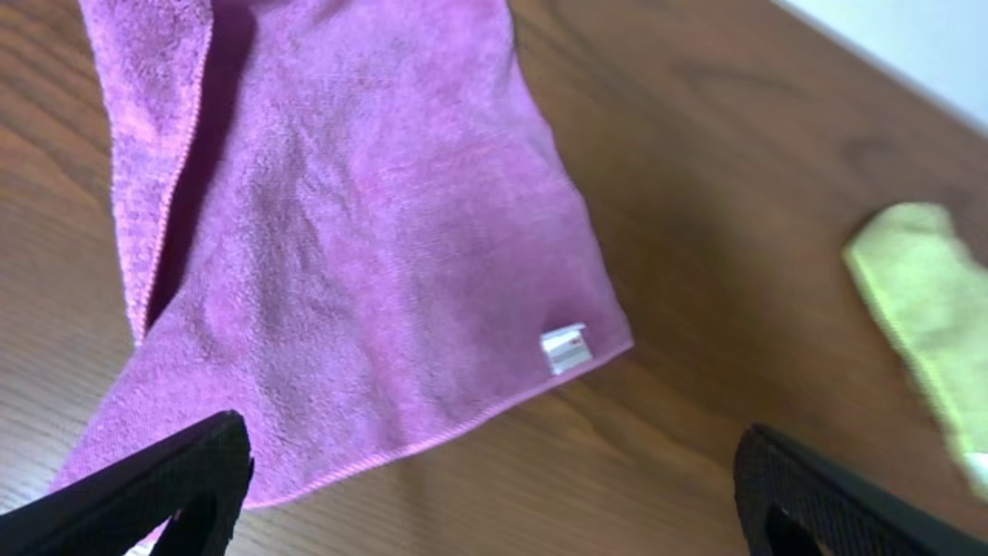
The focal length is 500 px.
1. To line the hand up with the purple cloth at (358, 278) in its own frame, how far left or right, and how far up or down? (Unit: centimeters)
left by 6.6 cm, down by 3.3 cm
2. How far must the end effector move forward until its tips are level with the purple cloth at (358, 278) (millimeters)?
153 mm
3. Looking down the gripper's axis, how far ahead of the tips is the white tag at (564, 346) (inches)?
6.1 in
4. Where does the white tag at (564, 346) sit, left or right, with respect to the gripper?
right
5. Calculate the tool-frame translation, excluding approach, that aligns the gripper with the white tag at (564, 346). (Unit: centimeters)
right by 3.9 cm, down by 7.3 cm
